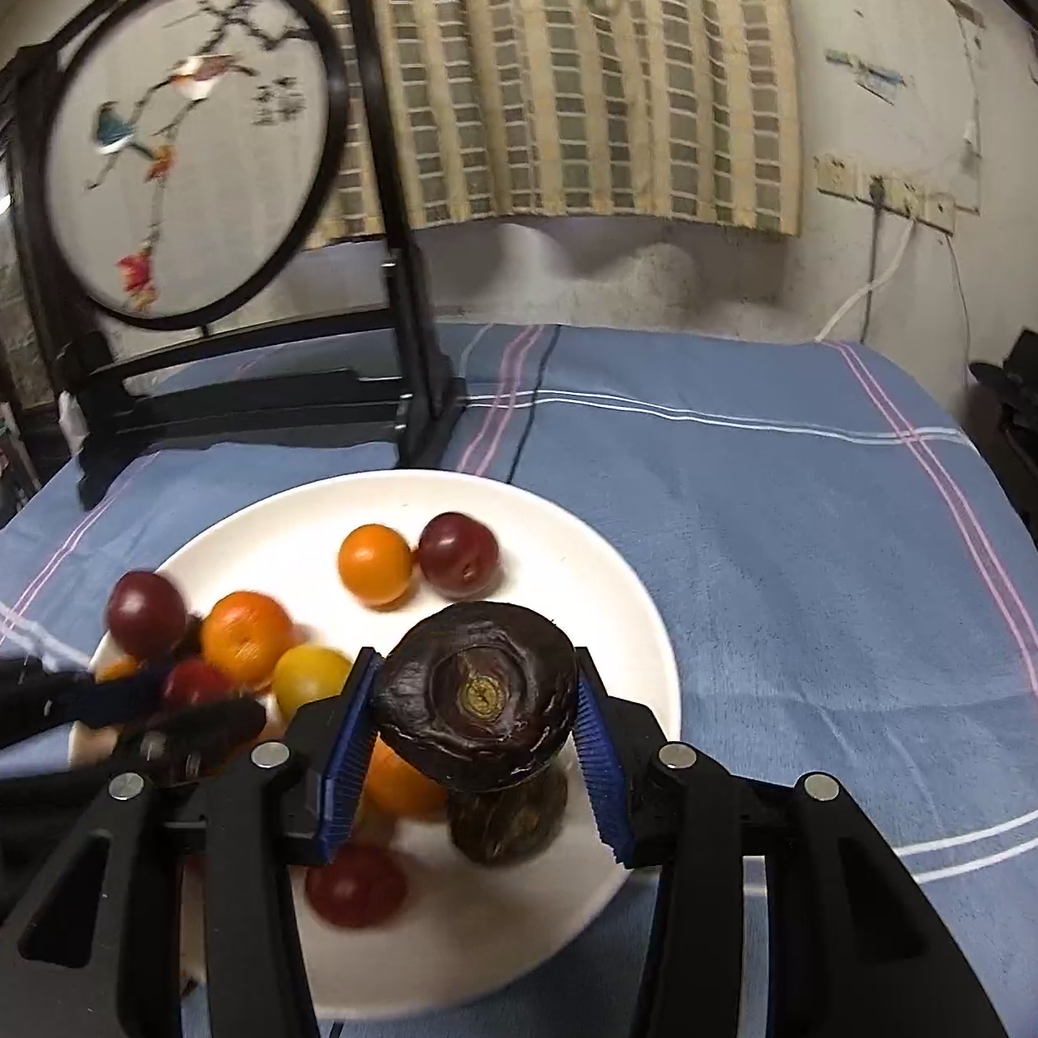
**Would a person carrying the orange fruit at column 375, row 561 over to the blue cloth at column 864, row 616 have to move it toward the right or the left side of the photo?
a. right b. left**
a

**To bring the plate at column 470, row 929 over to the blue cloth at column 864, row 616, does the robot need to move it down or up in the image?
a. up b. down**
a

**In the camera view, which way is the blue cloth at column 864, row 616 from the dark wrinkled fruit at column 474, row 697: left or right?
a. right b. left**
a

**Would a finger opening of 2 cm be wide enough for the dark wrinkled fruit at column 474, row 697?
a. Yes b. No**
b

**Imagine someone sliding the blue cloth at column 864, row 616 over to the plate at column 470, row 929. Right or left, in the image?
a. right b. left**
b

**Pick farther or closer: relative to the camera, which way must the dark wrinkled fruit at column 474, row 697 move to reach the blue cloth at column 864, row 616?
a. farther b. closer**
a

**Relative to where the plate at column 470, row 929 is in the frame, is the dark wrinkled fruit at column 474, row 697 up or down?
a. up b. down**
a

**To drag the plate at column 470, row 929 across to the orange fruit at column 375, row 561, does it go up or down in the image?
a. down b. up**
b

